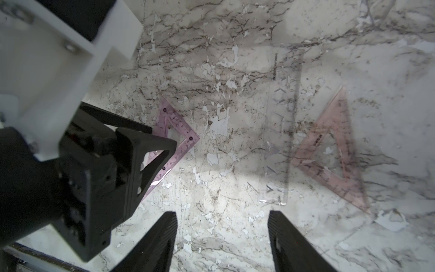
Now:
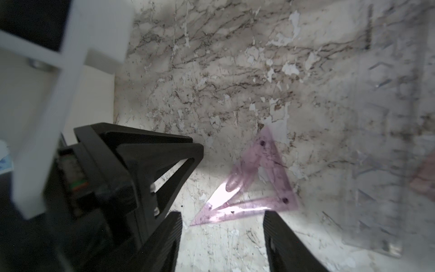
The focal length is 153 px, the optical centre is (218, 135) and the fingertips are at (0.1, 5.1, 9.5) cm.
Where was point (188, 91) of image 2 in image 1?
[151, 90]
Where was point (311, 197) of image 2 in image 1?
[241, 173]
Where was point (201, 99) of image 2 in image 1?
[163, 98]
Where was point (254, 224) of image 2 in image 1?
[202, 197]
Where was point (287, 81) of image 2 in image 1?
[229, 92]
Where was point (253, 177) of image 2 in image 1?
[203, 161]
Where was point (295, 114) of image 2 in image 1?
[233, 116]
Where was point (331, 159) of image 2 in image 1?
[253, 147]
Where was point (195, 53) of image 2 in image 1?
[160, 59]
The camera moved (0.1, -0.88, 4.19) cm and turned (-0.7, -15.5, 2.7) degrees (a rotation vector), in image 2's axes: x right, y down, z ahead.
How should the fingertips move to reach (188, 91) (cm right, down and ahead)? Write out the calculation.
In image 1: (151, 90)
Lens distortion: small
Without the rotation = (151, 90) rotated by (0.7, 15.5, -2.7) degrees = (194, 94)
Disparity in x = 194 - 188 = 6 px, too small to triangulate
Depth by eye: about 16.4 cm
Right of the camera: about -3.3 cm
Down from the camera: about -4.3 cm
Offset = (right, down, depth) - fingertips = (-3.3, -4.3, 16.4) - (0.1, 5.1, 9.5) = (-3.4, -9.4, 6.9) cm
Between the fingers? no
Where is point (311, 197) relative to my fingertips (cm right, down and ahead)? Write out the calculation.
In image 1: (241, 173)
Lens distortion: small
Without the rotation = (241, 173) rotated by (0.7, 15.5, -2.7) degrees = (288, 172)
Disparity in y = 172 - 197 = -25 px
Pixels from centre = 172 - 135 = 37 px
Depth = (focal length * move down - pixels from centre * move ahead) / disparity = (153 * (-0.88) - 37 * 4.19) / (-25) = (-134.64 - 155.03) / (-25) = -289.67 / (-25) = 11.6 cm
Right of the camera: about 7.1 cm
Down from the camera: about 4.5 cm
Offset = (right, down, depth) - fingertips = (7.1, 4.5, 11.6) - (0.1, 5.1, 9.5) = (7.0, -0.6, 2.1) cm
Between the fingers? no
